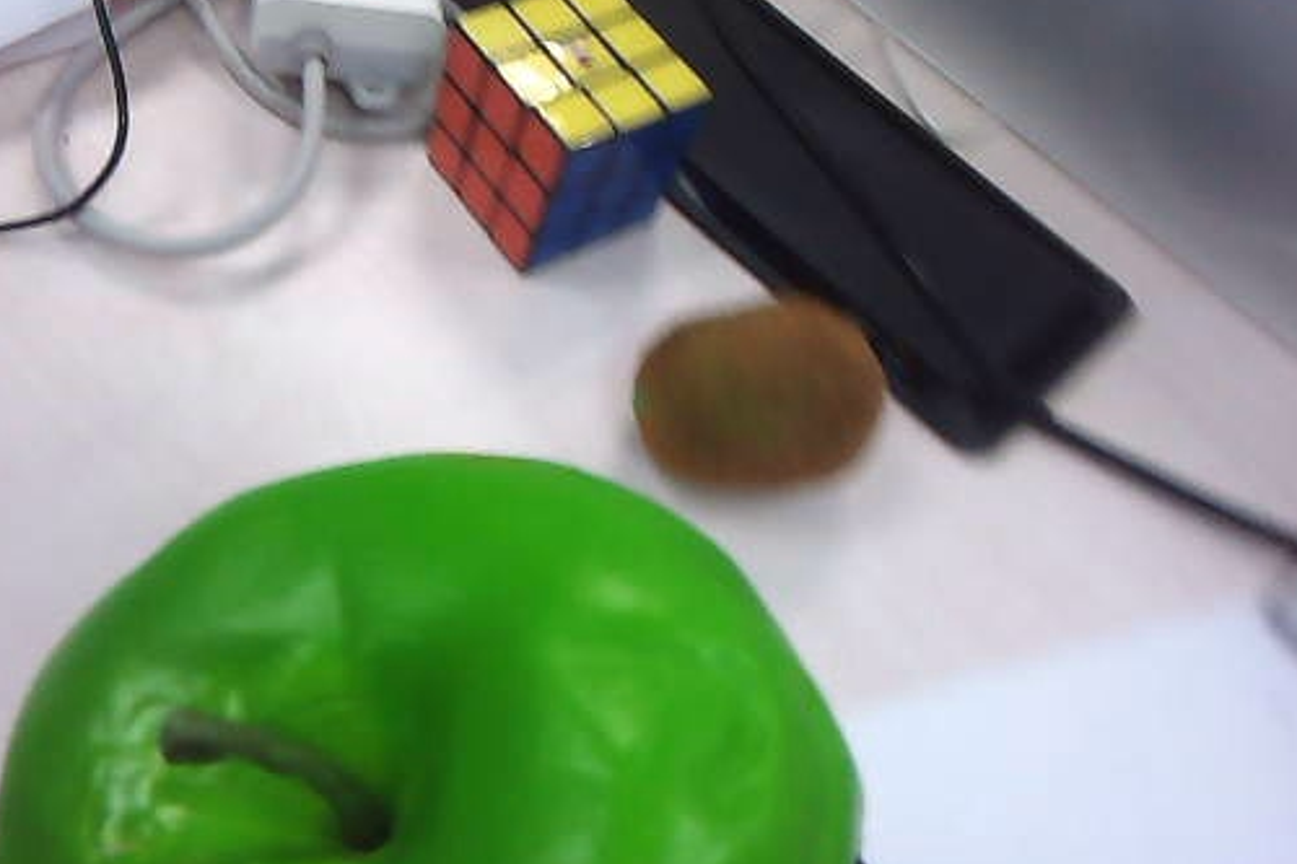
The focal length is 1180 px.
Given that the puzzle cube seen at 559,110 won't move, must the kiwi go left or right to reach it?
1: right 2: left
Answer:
2: left
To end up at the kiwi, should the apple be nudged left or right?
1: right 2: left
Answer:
1: right
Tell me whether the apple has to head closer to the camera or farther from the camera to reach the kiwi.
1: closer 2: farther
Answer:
2: farther
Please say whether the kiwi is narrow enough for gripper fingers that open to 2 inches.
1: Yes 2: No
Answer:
2: No
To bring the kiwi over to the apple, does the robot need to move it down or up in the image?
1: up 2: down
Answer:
2: down
